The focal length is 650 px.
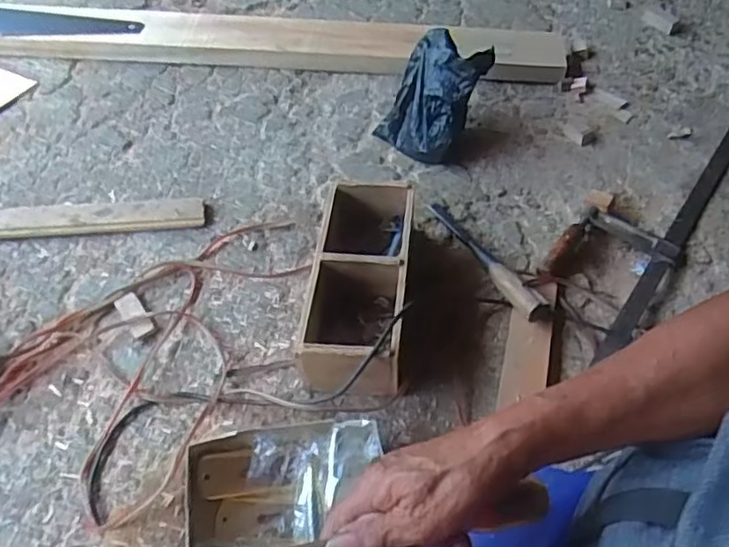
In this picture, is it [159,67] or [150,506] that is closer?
[150,506]

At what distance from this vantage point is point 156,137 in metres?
1.175

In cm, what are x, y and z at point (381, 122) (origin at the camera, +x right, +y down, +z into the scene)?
(3.3, -27.0, 114.3)

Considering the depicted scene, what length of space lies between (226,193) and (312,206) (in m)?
0.145

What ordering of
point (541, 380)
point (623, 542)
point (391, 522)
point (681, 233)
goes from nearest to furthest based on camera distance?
point (623, 542) → point (391, 522) → point (541, 380) → point (681, 233)

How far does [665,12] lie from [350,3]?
71.7 cm

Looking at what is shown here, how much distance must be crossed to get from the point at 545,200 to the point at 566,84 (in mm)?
317

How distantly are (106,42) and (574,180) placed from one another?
3.058 feet

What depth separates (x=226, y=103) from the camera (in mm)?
1228

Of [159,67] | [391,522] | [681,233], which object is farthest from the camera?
[159,67]

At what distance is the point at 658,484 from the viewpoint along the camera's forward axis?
0.409 metres

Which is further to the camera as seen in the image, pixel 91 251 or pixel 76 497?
pixel 91 251

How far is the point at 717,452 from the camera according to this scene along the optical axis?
352mm

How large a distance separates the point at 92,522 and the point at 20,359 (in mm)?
254

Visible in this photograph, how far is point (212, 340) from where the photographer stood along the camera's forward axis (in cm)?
92.1

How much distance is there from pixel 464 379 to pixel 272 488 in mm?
284

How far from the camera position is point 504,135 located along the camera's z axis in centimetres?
116.9

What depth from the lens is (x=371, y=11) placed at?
137.5cm

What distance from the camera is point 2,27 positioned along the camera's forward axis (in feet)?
4.291

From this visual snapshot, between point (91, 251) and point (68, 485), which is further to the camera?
point (91, 251)

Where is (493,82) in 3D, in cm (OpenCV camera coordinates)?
(26.0, -38.4, 125.8)

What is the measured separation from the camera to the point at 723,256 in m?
0.971

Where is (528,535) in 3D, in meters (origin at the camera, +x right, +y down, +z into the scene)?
(0.128, 0.201, 0.504)
